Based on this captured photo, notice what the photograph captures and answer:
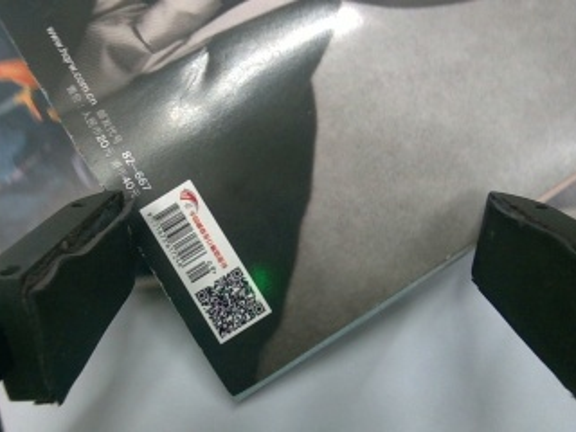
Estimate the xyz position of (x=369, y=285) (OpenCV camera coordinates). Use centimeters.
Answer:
(1.8, 1.6, 8.9)

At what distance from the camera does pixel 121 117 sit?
0.09 metres

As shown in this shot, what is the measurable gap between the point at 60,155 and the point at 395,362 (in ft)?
0.34

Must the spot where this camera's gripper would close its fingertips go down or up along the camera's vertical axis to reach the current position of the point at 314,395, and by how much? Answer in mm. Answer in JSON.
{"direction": "down", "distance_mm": 40}

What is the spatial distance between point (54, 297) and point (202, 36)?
67 millimetres

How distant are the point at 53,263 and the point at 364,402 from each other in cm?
8.0

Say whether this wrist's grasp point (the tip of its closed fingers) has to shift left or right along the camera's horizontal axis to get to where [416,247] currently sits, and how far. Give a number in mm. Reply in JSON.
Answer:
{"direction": "right", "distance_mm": 22}

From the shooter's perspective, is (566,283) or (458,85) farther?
(458,85)

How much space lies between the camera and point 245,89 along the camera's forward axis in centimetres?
9.2

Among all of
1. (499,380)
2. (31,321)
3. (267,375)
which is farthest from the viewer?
(499,380)

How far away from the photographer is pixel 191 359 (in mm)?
100

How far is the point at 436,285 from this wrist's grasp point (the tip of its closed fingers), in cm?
3.9

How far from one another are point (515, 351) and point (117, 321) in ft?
0.36

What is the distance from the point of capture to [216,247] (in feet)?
0.28

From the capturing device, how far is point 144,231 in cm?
8.5

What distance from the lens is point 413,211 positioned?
0.303 feet

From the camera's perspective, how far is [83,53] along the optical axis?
90 millimetres

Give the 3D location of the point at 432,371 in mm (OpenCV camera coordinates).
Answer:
(39, 42, 106)

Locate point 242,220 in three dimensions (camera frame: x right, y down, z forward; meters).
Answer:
(-0.010, 0.001, 0.087)

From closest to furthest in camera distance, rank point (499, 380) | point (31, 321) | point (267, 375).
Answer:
point (31, 321)
point (267, 375)
point (499, 380)

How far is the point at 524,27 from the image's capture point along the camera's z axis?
4.06 inches

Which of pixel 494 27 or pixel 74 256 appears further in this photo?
pixel 494 27

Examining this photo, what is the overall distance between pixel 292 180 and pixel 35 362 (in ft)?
0.20

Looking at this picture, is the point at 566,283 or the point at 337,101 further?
the point at 337,101

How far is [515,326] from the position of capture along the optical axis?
0.271ft

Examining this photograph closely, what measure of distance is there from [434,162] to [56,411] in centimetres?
10.9

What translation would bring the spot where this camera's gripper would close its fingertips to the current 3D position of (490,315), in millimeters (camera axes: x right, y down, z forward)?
(51, 23, 1)
